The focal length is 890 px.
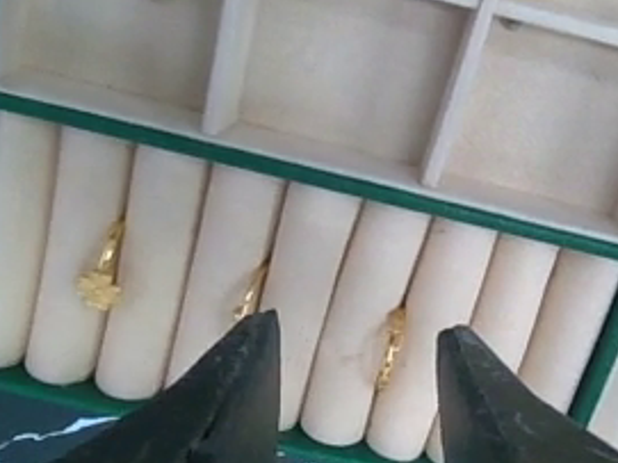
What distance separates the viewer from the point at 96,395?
0.695 feet

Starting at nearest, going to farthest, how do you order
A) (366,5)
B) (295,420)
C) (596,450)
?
(596,450)
(366,5)
(295,420)

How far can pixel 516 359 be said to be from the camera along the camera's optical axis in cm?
20.6

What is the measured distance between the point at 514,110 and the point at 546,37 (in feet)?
0.058

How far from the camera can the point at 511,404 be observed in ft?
0.345

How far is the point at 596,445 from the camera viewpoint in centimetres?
9.2

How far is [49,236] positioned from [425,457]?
103 mm

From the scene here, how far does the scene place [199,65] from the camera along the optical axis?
0.200m

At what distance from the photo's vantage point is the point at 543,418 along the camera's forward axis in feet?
0.330

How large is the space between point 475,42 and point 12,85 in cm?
9.6

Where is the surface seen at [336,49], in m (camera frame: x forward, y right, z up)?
(0.197, 0.006, 0.040)

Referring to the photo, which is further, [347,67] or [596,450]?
[347,67]

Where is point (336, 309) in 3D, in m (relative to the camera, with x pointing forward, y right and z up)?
(0.203, 0.007, -0.018)

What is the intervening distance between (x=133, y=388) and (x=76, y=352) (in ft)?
0.051

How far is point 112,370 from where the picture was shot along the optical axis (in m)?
0.210

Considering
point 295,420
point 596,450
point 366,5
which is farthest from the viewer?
point 295,420

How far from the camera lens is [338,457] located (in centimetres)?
21.0

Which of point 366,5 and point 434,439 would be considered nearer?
point 366,5

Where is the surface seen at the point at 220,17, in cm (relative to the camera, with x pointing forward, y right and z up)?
(19.7, -1.9, 4.7)

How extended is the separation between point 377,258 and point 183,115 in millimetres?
53

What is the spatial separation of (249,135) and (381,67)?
0.108 ft

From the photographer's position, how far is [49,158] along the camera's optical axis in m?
0.196

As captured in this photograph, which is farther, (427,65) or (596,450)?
(427,65)
